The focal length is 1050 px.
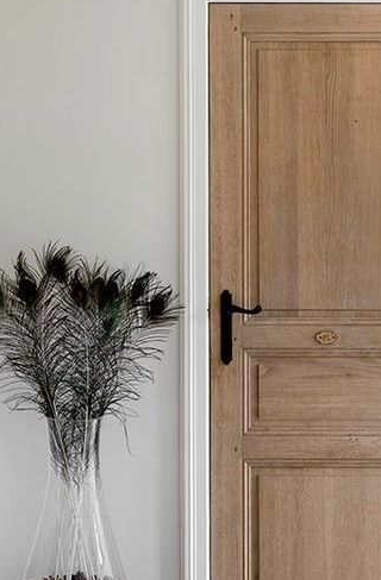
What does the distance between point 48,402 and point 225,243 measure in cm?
79

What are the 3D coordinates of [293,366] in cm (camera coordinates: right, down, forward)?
(33, 25, 345)

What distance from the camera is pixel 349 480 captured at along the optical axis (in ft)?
11.4

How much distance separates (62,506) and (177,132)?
1231mm

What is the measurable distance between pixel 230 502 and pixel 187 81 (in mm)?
1371

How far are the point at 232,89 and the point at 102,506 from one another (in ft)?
4.52

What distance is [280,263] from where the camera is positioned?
341 centimetres

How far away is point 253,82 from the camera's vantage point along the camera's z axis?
3398 millimetres

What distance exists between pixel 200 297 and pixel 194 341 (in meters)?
0.14

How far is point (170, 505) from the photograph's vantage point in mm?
3435

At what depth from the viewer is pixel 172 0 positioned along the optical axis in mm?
3362

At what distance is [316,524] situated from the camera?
11.4 feet

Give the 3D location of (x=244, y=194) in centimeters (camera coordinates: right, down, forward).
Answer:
(17, -31, 340)

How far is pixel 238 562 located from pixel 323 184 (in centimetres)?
126

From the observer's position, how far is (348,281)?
11.2ft

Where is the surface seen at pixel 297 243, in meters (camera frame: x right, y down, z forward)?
(0.34, -0.15, 3.41)

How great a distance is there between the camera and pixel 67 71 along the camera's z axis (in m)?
3.34

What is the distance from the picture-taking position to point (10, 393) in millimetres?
3377
